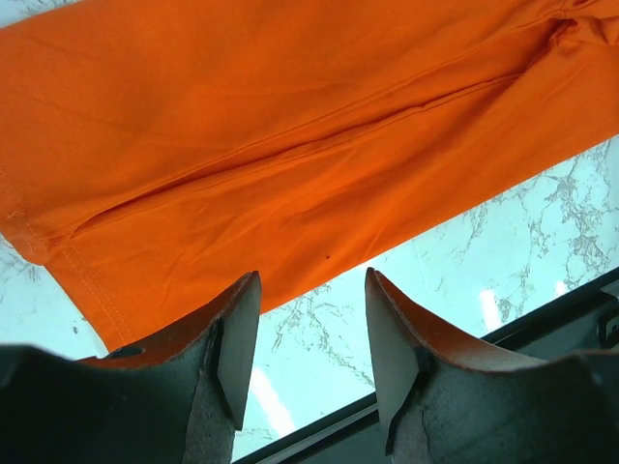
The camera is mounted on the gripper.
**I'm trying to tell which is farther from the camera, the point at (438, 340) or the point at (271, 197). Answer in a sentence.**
That's the point at (271, 197).

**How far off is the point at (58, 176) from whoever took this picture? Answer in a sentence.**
The depth is 22.1 centimetres.

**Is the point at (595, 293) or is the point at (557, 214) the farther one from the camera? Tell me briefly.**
The point at (595, 293), by depth.

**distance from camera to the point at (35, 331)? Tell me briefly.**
25.2 centimetres from the camera.

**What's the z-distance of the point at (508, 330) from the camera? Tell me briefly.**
About 37.4 centimetres from the camera.

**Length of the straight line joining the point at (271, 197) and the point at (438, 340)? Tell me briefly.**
Roughly 19.0 centimetres.

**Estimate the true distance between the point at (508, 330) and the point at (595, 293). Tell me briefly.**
Close to 10.9 centimetres.

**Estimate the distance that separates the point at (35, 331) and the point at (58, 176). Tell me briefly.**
roughly 11.1 centimetres

